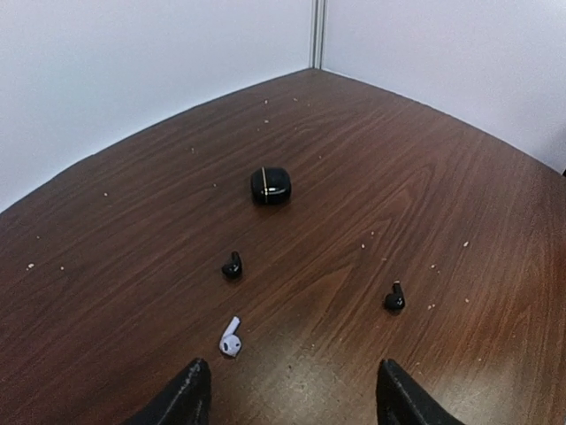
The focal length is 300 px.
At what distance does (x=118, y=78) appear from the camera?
1.349ft

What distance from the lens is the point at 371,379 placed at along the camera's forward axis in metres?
0.200

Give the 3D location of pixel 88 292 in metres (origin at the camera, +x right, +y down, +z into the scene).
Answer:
(-0.200, 0.070, 0.244)

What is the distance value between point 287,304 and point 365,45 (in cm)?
69.4

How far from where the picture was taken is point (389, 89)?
0.687 meters

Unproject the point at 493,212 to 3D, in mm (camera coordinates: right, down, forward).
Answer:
(271, -13, 336)

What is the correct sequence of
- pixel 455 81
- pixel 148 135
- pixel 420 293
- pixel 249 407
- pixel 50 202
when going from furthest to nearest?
1. pixel 455 81
2. pixel 148 135
3. pixel 50 202
4. pixel 420 293
5. pixel 249 407

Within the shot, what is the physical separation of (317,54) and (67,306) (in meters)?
0.821

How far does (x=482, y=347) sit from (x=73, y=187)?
1.773 ft

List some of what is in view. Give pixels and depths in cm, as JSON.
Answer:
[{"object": "bench", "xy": [460, 177], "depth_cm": 38.8}, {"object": "pale earbud", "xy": [231, 338], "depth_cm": 21.4}]

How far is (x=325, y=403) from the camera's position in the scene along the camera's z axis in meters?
0.188

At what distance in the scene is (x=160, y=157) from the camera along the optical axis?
409 mm

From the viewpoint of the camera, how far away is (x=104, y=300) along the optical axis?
0.240 metres

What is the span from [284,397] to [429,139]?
453 millimetres

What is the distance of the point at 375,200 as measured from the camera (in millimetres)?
344

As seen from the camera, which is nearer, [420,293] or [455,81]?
[420,293]

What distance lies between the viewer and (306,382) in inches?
7.86

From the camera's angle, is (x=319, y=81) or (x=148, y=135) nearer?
(x=148, y=135)
